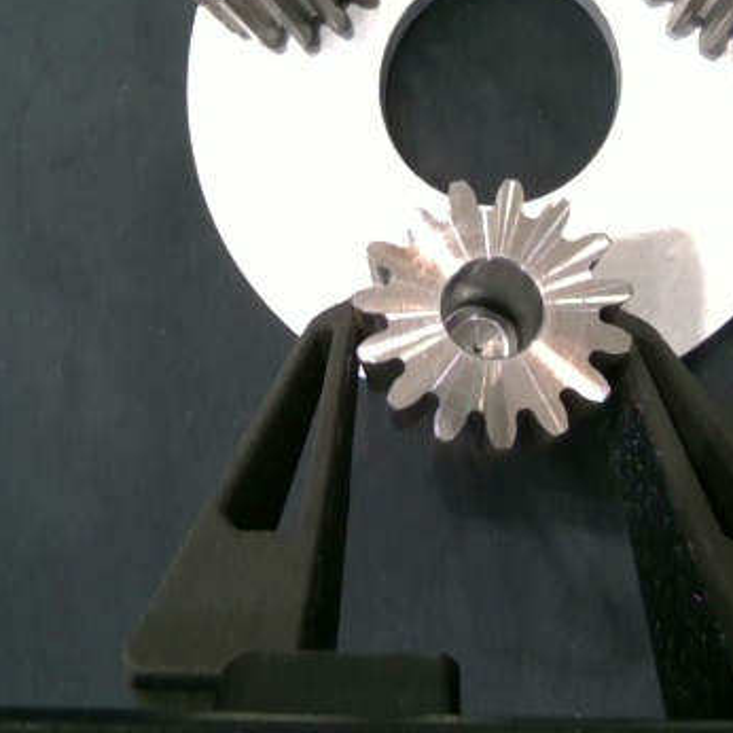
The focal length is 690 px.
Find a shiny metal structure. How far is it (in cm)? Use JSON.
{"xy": [488, 297], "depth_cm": 11.6}
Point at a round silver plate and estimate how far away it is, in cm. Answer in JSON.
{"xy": [700, 183], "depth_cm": 13.8}
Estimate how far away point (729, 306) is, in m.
0.140
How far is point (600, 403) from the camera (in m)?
0.102
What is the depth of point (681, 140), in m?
0.137
